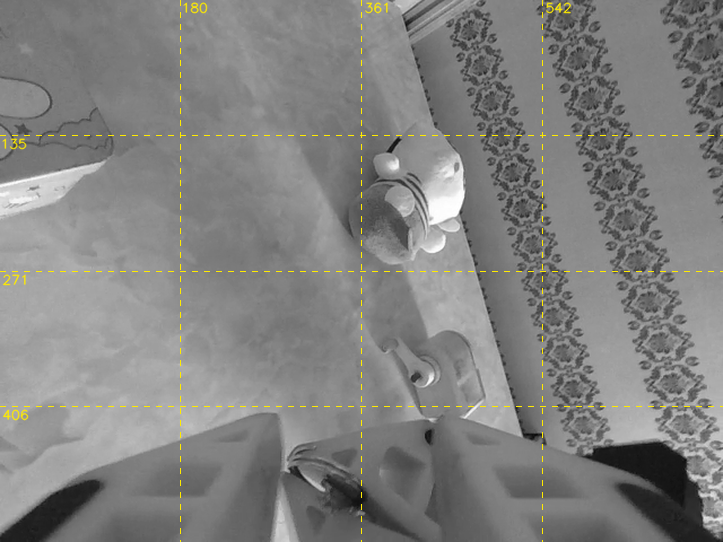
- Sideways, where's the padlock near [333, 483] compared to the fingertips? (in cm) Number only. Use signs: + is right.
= -0.6
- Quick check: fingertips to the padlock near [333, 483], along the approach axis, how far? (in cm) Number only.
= 0.6
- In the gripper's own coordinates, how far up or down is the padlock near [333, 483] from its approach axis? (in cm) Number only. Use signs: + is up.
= -2.2
